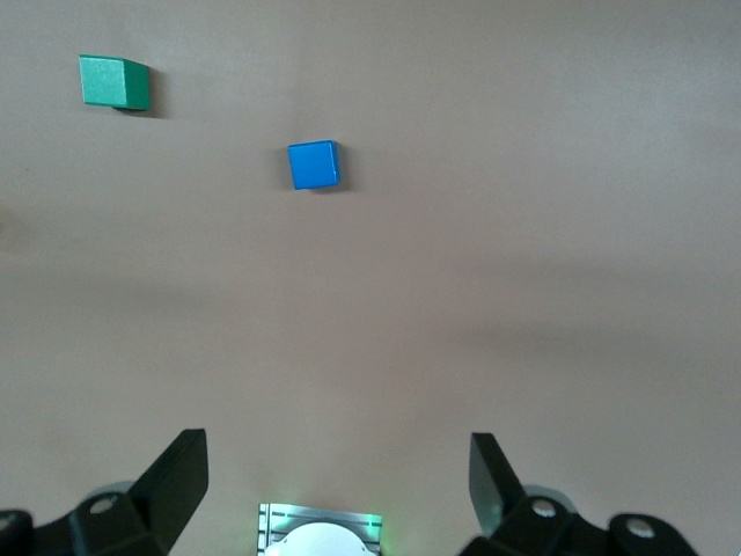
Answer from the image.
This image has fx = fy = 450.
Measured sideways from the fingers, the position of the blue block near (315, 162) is 5 cm left.
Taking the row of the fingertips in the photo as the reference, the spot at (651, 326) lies above it.
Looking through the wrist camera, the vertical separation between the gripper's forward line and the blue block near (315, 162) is 15 cm up.
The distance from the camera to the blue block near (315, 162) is 50 cm.
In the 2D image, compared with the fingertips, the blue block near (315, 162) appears higher.
